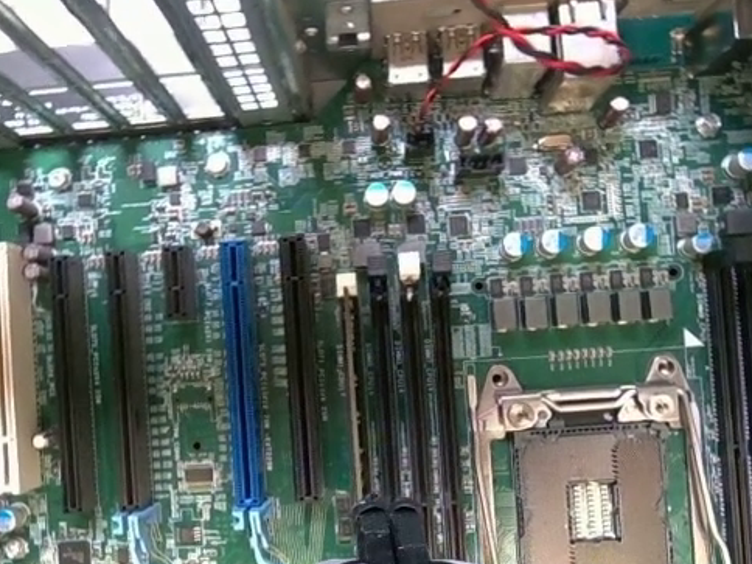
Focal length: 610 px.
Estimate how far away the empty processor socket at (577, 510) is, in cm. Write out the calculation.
True size ≈ 4.8 cm
Edge pixels: (518, 513), (663, 507)
Apparent size = √((663 - 518)² + (513 - 507)²) = 145 px
Depth = focal length × true size / apparent size = 610 × 4.8 / 145 = 20.2 cm
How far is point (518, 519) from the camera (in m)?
0.208
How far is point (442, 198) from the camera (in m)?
0.213
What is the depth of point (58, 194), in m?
0.221
